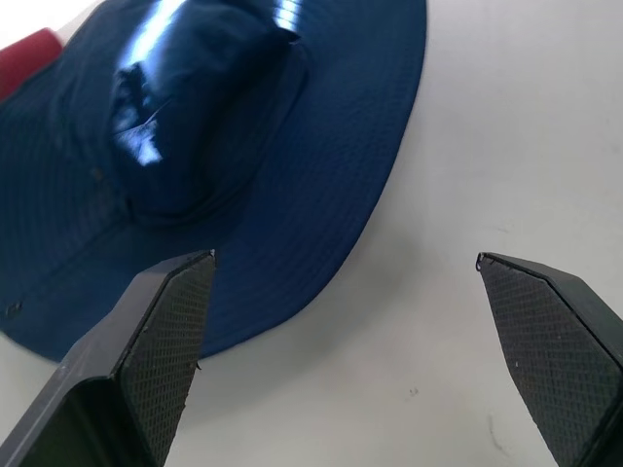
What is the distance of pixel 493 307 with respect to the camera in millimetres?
97

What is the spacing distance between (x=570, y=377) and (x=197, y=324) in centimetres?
7.5

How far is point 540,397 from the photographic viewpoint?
0.248 feet

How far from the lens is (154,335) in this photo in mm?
66

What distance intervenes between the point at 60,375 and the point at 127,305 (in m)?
0.015

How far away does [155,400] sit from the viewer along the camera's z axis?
0.066 metres

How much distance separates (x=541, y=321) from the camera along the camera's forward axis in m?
0.076

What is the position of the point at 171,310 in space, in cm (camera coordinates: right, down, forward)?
(-2.7, 1.4, 7.3)

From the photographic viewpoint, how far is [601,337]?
61 millimetres

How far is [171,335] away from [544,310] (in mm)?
73

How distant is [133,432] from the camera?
6.1 cm

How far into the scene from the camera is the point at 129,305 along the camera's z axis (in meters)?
0.068

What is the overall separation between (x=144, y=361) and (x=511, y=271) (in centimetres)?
7.9

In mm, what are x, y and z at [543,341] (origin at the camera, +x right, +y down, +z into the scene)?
(46, 21, 75)

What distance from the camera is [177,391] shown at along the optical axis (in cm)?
7.5

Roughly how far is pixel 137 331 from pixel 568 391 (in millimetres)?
75

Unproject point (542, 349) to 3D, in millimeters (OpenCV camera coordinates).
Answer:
(46, 23, 76)
